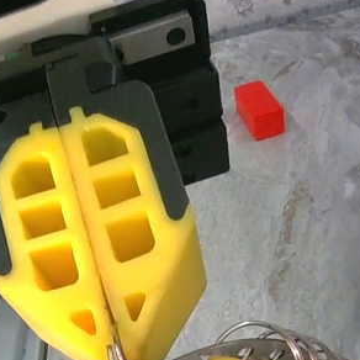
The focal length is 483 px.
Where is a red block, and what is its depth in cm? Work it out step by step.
Position in the image: (258, 109)
Endpoints: (242, 118), (277, 101)
Apparent span = √((277 - 242)² + (118 - 101)²) = 39 px
Real span ≈ 3.7 cm
Distance from the camera = focal length × real span / apparent span = 483 × 3.7 / 39 = 45.8 cm
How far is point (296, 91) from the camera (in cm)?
51.4
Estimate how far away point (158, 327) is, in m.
0.109
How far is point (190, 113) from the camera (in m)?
0.163
